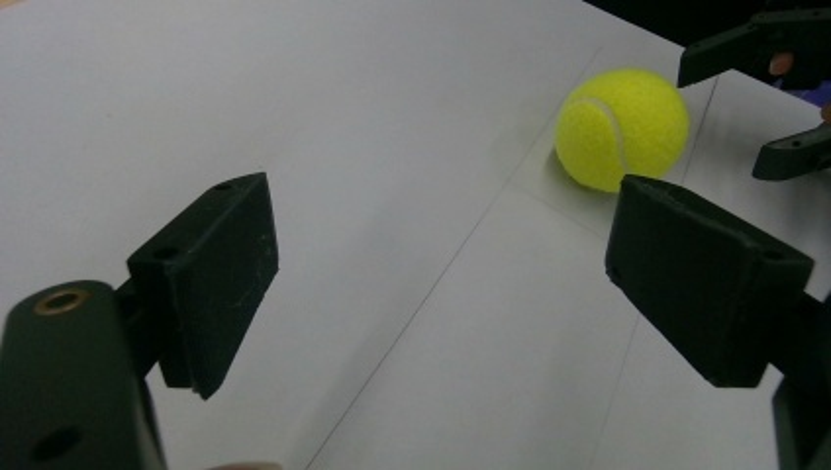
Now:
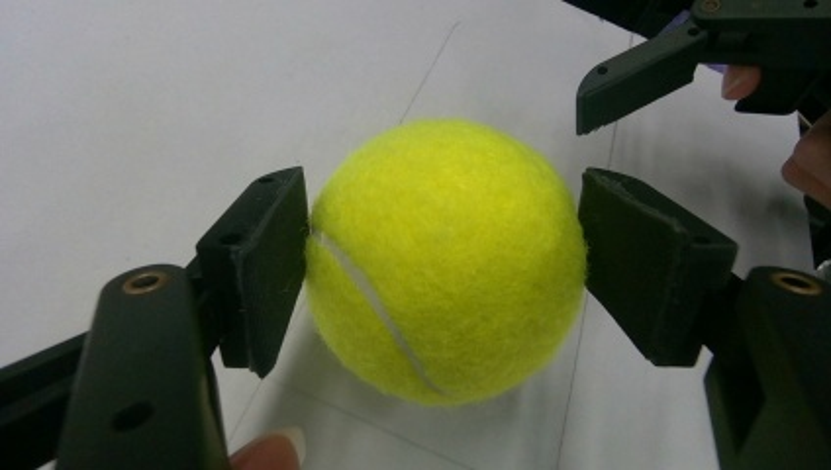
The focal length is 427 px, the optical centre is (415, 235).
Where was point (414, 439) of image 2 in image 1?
[581, 224]
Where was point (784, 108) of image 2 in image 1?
[811, 85]
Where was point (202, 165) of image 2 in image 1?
[470, 93]
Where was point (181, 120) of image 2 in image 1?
[458, 73]
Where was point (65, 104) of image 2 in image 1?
[406, 59]
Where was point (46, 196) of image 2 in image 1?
[405, 94]
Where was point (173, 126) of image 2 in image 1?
[454, 75]
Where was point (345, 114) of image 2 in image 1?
[538, 83]
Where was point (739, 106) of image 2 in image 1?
[784, 85]
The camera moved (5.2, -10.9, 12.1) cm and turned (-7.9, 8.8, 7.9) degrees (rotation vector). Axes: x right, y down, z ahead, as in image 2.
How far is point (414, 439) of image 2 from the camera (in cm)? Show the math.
In image 1: (581, 224)
Lens distortion: small
Corrected for the turn = (581, 224) rotated by (7.9, -8.8, -7.9) degrees = (504, 149)
Shift in y = 149 − 439 = -290 px
Pixels from centre = 149 − 235 = -86 px
Depth = (focal length × move down − pixels from centre × move ahead) / shift = (427 × (-10.9) − (-86) × 12.1) / (-290) = (-4654.3 − (-1040.6)) / (-290) = -3613.7 / (-290) = 12.5 cm
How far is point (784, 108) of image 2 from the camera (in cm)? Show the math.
In image 1: (811, 85)
Lens distortion: small
Corrected for the turn = (811, 85) rotated by (7.9, -8.8, -7.9) degrees = (698, -10)
Shift in y = -10 − 108 = -118 px
Pixels from centre = -10 − 235 = -245 px
Depth = (focal length × move down − pixels from centre × move ahead) / shift = (427 × (-10.9) − (-245) × 12.1) / (-118) = (-4654.3 − (-2964.5)) / (-118) = -1689.8 / (-118) = 14.3 cm
